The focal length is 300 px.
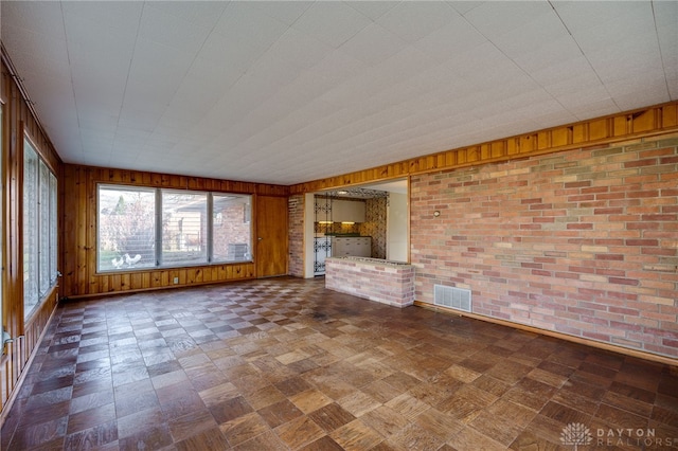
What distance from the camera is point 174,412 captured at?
2.10m

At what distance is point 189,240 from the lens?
6805 millimetres

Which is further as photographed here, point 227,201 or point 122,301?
point 227,201

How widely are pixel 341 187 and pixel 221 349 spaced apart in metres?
4.26

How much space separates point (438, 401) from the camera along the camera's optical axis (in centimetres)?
222

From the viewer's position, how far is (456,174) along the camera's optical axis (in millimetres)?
4516

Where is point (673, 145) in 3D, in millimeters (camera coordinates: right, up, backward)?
(3133, 750, -2836)

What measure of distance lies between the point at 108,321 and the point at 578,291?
5.92 m

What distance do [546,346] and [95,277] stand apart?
23.7ft

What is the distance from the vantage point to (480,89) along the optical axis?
255cm

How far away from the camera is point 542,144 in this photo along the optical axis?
142 inches

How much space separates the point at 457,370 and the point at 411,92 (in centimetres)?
248

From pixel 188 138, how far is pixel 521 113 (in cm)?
392

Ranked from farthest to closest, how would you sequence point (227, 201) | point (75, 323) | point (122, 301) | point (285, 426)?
point (227, 201), point (122, 301), point (75, 323), point (285, 426)

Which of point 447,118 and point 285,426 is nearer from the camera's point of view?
point 285,426

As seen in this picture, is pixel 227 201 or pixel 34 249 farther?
pixel 227 201

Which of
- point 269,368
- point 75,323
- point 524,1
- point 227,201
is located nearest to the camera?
point 524,1

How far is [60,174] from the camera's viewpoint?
539cm

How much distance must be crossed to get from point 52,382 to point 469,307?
4.60m

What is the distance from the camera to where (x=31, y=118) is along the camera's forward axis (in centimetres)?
310

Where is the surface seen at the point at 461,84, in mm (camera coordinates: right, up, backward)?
(995, 1150, -2461)

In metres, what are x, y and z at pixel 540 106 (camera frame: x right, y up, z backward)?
(1.94, 1.14, -2.90)

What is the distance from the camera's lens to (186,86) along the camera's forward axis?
2.49m
